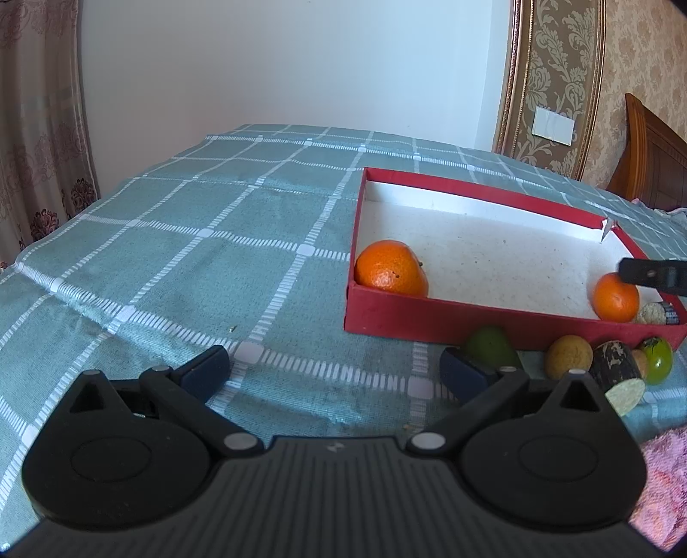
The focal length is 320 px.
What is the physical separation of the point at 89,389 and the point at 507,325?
0.597ft

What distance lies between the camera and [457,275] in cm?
21.9

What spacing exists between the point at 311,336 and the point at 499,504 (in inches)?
5.47

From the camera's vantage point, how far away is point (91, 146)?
28.34 inches

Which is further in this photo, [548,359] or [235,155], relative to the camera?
[235,155]

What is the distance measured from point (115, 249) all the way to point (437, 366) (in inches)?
10.24

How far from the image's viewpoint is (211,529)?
0.115 ft

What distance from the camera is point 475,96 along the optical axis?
75.6 cm

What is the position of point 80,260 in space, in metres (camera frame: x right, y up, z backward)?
(-0.216, 0.010, -0.209)

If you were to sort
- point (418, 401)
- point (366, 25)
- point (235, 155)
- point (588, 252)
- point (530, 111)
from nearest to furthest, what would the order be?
point (418, 401)
point (588, 252)
point (235, 155)
point (366, 25)
point (530, 111)

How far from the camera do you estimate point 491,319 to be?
147 mm

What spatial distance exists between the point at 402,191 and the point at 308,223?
0.10 m

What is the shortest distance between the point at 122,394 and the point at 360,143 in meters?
0.54

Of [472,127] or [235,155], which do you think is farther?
[472,127]

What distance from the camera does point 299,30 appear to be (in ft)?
2.10

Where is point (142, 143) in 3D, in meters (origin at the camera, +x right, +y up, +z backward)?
(-0.560, 0.377, -0.757)

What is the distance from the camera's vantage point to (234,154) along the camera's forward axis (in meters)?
0.44

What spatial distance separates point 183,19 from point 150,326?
0.86 meters

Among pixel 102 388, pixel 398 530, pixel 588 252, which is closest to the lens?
pixel 398 530

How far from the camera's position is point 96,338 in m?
0.15

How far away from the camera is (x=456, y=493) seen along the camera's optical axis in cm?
4.4

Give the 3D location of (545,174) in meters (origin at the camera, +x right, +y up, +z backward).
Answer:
(0.429, 0.200, -0.531)

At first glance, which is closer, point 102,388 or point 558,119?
point 102,388
